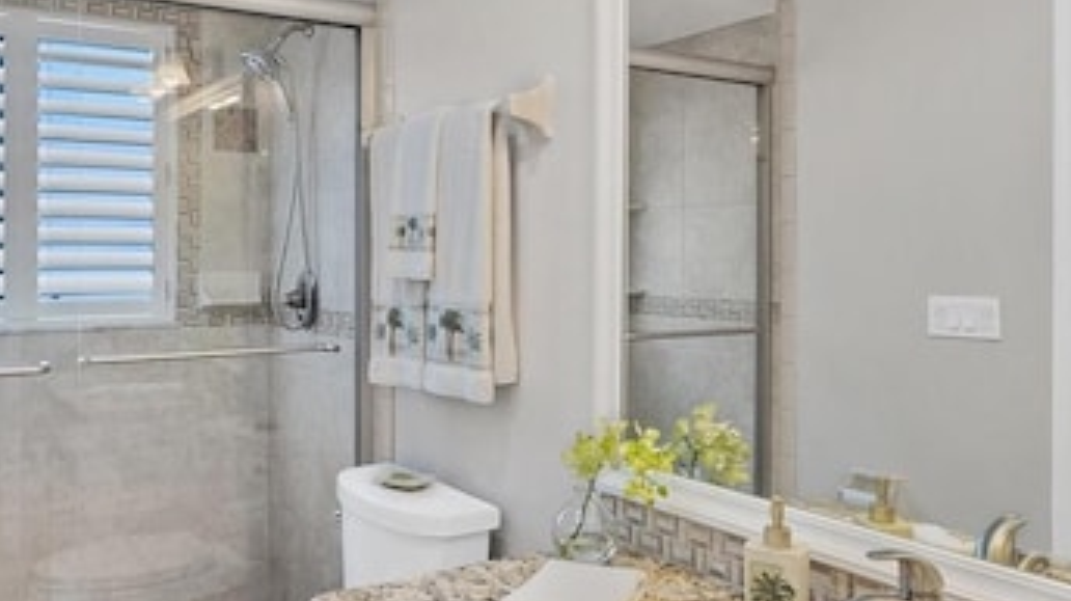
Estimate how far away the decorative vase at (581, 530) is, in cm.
158.1
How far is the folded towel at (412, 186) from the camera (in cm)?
206.1
